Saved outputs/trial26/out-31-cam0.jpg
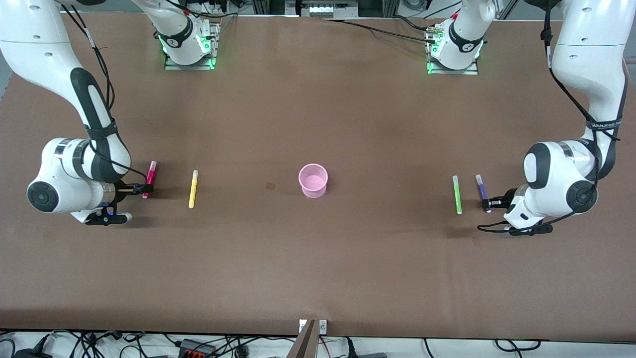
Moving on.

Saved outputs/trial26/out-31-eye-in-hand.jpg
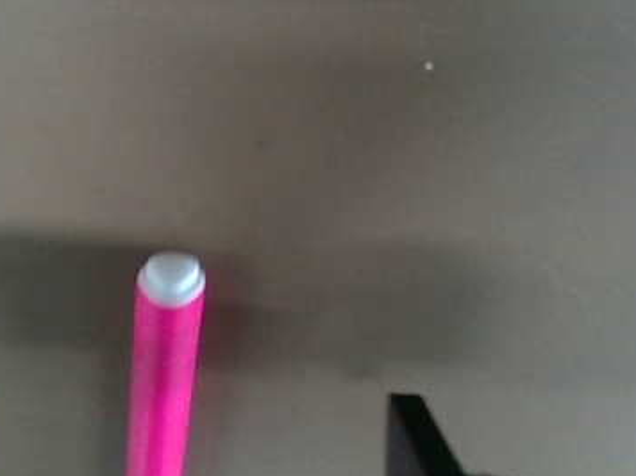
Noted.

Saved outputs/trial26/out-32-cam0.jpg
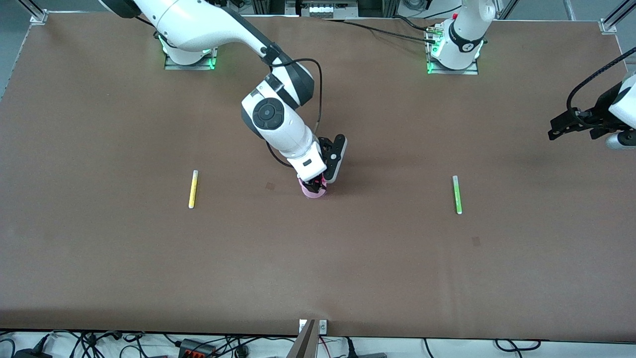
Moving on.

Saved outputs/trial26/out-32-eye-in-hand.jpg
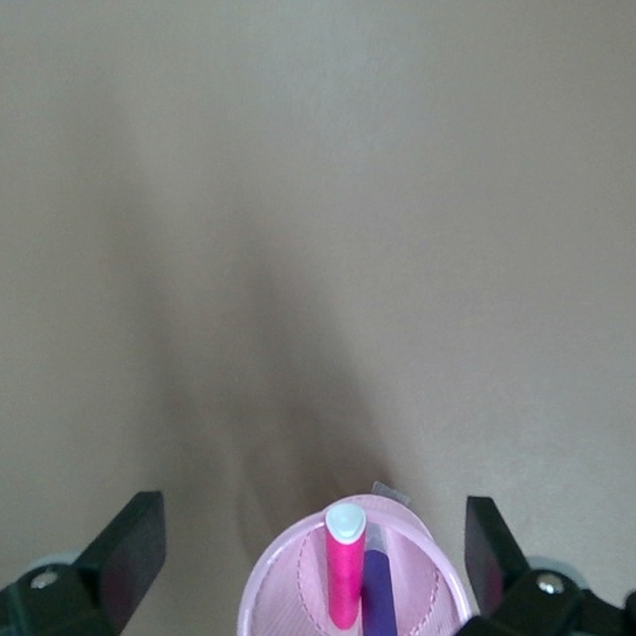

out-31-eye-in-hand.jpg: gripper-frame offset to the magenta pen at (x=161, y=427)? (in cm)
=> 0.9 centimetres left, 1.2 centimetres down and 1.4 centimetres forward in the hand's frame.
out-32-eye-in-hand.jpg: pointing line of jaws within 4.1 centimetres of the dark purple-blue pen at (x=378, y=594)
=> Nope.
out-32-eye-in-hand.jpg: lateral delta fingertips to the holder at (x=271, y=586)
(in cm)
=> 2.2 centimetres left, more or less.
